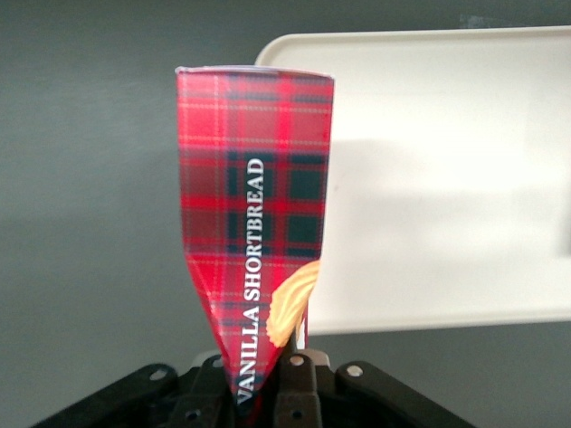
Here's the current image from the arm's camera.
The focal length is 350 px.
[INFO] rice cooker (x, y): No rice cooker visible
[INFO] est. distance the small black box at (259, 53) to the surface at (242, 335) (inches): No small black box in view
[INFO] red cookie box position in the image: (256, 241)
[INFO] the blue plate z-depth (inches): No blue plate in view
